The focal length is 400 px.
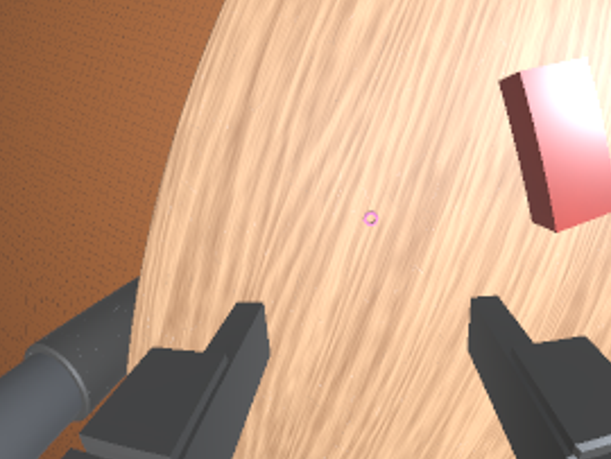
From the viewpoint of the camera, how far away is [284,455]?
336 millimetres

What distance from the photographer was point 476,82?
0.252m

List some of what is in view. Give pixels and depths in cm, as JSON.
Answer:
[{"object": "block", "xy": [560, 143], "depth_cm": 21.5}]

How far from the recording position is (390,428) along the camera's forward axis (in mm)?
317

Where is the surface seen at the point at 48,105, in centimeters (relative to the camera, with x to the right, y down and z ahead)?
(-83.7, -36.1, 106.0)

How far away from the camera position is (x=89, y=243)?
1.125 m

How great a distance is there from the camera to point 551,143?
216 millimetres

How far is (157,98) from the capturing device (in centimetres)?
101.0

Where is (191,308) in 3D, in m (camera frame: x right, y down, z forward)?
(-0.094, 0.065, 0.315)

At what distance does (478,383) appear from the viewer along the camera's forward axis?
0.981ft

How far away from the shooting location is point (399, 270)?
28.7 cm
